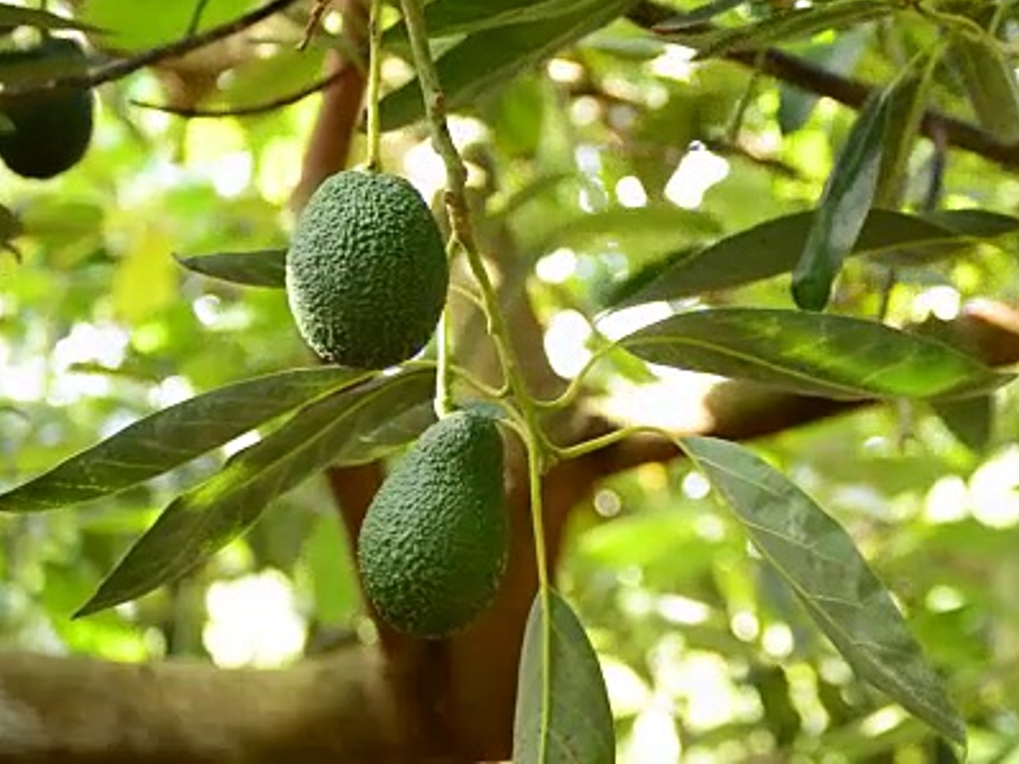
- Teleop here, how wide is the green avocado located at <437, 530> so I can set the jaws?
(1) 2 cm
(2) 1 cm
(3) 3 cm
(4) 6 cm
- (4) 6 cm
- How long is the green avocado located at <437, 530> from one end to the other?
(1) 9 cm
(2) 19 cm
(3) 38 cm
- (1) 9 cm
